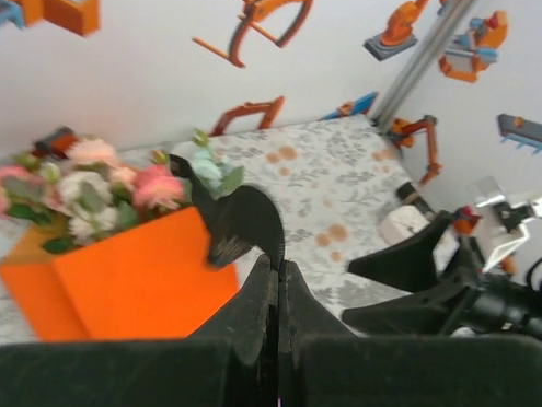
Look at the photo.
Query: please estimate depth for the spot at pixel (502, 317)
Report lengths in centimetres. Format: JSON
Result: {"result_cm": 37.1}
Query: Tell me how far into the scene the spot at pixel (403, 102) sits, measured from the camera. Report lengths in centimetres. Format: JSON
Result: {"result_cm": 103.4}
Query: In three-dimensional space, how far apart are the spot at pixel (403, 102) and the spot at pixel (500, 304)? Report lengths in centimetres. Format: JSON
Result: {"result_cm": 75.2}
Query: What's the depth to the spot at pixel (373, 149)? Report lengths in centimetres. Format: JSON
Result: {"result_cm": 99.3}
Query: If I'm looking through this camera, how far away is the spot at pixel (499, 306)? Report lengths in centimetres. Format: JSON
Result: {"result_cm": 37.0}
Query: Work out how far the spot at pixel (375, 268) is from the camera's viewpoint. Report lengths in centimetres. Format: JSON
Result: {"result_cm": 46.6}
